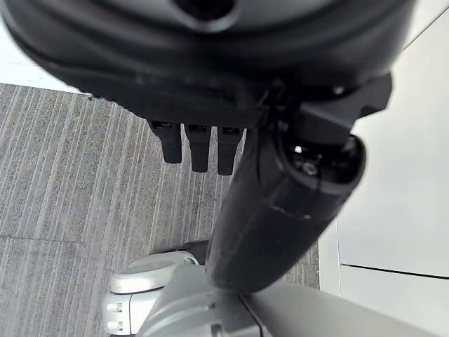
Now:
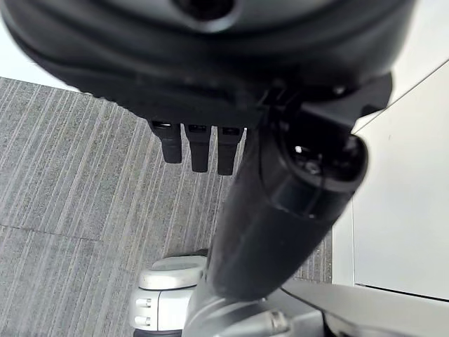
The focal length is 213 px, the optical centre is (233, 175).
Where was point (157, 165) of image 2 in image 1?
[135, 160]
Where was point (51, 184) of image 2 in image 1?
[25, 188]
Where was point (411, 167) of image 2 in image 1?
[388, 146]
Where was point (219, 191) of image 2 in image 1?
[202, 183]
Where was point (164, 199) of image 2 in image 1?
[145, 195]
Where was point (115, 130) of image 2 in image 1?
[87, 126]
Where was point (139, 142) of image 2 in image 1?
[114, 137]
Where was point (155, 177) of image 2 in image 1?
[134, 173]
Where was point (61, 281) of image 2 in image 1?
[45, 285]
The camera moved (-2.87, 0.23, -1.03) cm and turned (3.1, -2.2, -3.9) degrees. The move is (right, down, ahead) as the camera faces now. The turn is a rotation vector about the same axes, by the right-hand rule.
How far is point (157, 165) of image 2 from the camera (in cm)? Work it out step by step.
Same point in image 1: (135, 160)
Lens distortion: small
Corrected for the turn = (135, 160) rotated by (-3.1, 2.2, 3.9) degrees = (146, 165)
Disparity in x = 146 − 157 = -11 px
Pixels from centre = 146 − 233 = -87 px
Depth = (focal length × move right − pixels from centre × move ahead) / disparity = (213 × (-2.87) − (-87) × (-1.03)) / (-11) = (-611.31 − 89.61) / (-11) = -700.92 / (-11) = 63.7 cm
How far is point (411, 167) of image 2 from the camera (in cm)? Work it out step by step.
Same point in image 1: (388, 146)
Lens distortion: small
Corrected for the turn = (388, 146) rotated by (-3.1, 2.2, 3.9) degrees = (401, 168)
Disparity in x = 401 − 411 = -10 px
Pixels from centre = 401 − 233 = 168 px
Depth = (focal length × move right − pixels from centre × move ahead) / disparity = (213 × (-2.87) − 168 × (-1.03)) / (-10) = (-611.31 − (-173.04)) / (-10) = -438.27 / (-10) = 43.8 cm
